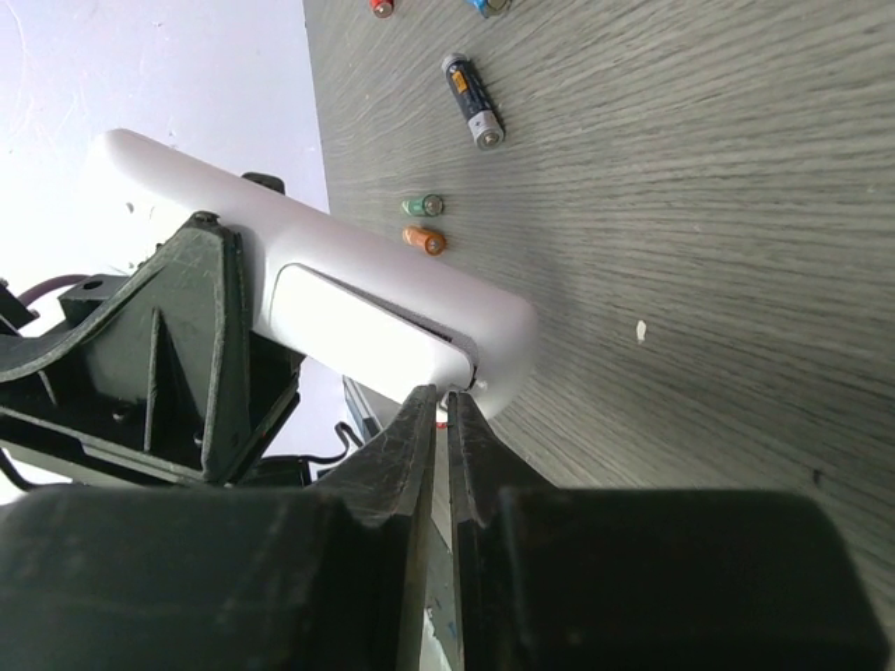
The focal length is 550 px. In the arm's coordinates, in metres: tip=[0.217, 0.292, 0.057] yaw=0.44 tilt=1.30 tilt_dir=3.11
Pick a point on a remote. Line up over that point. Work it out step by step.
Remote: at (196, 190)
Where the gripper would land: (509, 390)
Error right in the picture ≈ -0.047 m
Error up in the picture ≈ 0.051 m
Picture right, in the arm's axes = (cos(yaw), sin(yaw)) = (cos(0.44), sin(0.44)) = (0.905, 0.426)
Picture up, in the arm's axes = (-sin(yaw), cos(yaw)) = (-0.426, 0.905)
Move = error right × picture right + error up × picture up = -0.047 × (0.905, 0.426) + 0.051 × (-0.426, 0.905) = (-0.064, 0.026) m
Goal = tip + move = (0.217, 0.292) + (-0.064, 0.026) = (0.153, 0.318) m
Distance to move = √((-0.064)² + 0.026²) = 0.069 m
Lined up before the move (within 0.02 m)? 0.069 ≥ 0.02, so no
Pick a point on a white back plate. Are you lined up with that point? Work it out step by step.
White back plate: at (350, 315)
Where the gripper would land: (509, 390)
Error right in the picture ≈ -0.017 m
Error up in the picture ≈ 0.020 m
Picture right, in the arm's axes = (cos(yaw), sin(yaw)) = (cos(0.44), sin(0.44)) = (0.905, 0.426)
Picture up, in the arm's axes = (-sin(yaw), cos(yaw)) = (-0.426, 0.905)
Move = error right × picture right + error up × picture up = -0.017 × (0.905, 0.426) + 0.020 × (-0.426, 0.905) = (-0.024, 0.011) m
Goal = tip + move = (0.217, 0.292) + (-0.024, 0.011) = (0.193, 0.303) m
Distance to move = √((-0.024)² + 0.011²) = 0.026 m
Lined up (within 0.02 m)? 0.026 ≥ 0.02, so no
